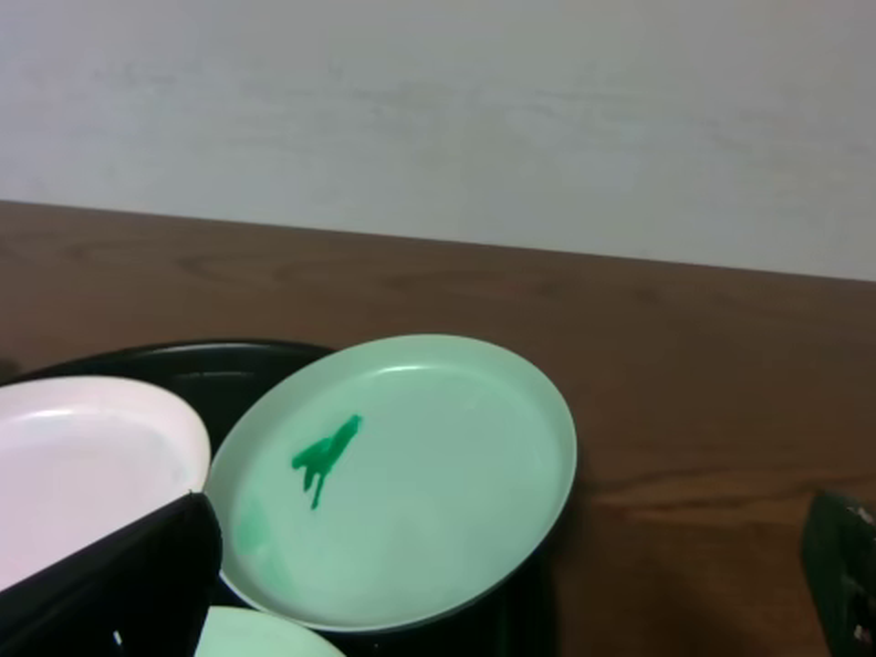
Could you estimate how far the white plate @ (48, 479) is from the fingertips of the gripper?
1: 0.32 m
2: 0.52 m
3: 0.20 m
1
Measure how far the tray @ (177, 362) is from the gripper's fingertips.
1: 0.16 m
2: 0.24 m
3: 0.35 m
3
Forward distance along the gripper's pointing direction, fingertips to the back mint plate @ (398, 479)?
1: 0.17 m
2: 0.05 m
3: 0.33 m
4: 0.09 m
1
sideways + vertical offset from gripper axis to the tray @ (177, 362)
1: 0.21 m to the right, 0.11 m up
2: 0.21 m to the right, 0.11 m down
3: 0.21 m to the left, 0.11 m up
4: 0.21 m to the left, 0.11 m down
4
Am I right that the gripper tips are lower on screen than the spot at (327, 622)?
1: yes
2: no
2
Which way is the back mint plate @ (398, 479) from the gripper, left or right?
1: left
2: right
1
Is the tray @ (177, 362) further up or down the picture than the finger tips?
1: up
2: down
1
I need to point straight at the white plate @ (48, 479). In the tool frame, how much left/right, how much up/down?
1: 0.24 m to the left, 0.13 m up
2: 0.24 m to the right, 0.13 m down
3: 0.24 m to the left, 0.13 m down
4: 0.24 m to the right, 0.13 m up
3
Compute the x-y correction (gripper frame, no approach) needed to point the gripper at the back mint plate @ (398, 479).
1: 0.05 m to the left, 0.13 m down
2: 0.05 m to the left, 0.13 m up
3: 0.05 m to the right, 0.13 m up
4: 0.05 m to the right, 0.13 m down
1
